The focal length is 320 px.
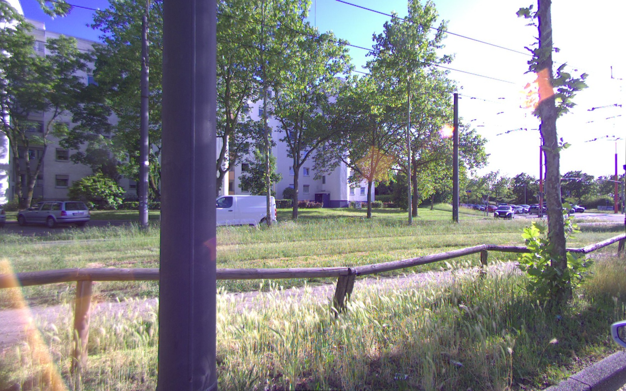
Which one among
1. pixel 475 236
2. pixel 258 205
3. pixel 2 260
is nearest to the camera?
pixel 2 260

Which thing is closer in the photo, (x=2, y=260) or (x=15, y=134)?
(x=2, y=260)

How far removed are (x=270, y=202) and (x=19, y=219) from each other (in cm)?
1434

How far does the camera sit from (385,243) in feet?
32.9

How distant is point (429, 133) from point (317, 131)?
985 centimetres

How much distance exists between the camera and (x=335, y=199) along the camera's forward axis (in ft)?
169

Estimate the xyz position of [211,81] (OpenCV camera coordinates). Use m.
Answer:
(-0.62, -0.67, 1.92)

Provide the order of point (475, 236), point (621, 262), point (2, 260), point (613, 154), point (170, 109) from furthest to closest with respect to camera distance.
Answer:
point (613, 154) → point (475, 236) → point (2, 260) → point (621, 262) → point (170, 109)

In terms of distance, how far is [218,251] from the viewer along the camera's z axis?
7.85 metres

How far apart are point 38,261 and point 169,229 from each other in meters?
6.57

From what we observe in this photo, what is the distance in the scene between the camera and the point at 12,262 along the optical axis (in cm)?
622

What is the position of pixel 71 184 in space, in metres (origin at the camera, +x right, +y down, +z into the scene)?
(-24.19, -1.27, 31.89)

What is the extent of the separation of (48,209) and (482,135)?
114 feet

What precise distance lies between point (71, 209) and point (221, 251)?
1485 centimetres

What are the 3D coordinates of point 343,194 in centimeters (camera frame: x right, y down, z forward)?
(452, -54, 5224)

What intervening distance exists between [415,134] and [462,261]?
3013 cm

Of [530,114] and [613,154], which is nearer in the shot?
[530,114]

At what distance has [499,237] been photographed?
494 inches

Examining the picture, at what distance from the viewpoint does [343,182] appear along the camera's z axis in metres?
52.3

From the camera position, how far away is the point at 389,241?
1056cm

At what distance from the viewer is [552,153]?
170 inches

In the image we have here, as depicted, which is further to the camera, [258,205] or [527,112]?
[258,205]

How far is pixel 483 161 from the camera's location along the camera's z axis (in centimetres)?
3357
